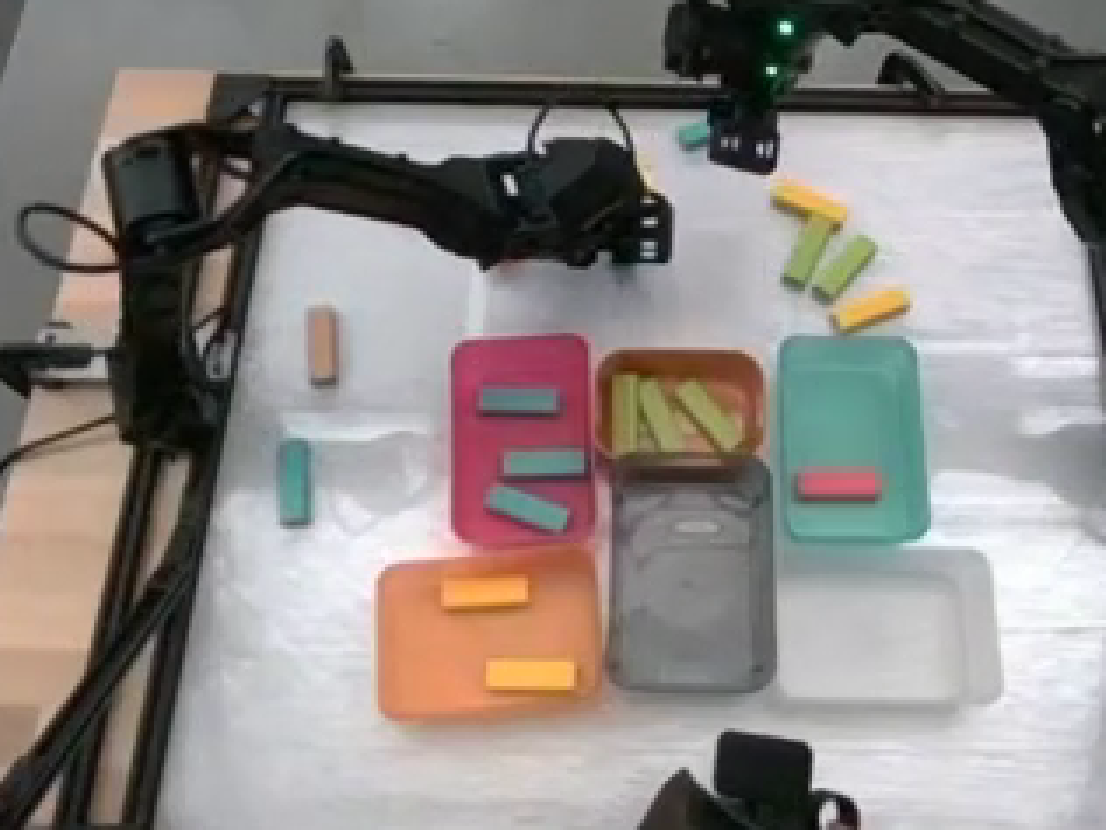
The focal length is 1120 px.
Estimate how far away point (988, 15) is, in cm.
74.4
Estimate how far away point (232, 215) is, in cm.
72.4
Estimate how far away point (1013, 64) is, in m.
0.731
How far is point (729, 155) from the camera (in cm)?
88.7
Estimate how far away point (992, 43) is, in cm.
73.5
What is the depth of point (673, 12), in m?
0.892
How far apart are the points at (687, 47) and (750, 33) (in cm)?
5.2
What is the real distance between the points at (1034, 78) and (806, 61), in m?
0.197
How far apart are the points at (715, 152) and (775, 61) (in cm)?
8.5
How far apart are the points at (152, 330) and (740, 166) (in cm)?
47.3
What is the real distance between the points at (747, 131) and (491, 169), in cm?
20.8
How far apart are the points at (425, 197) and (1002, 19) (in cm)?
42.7
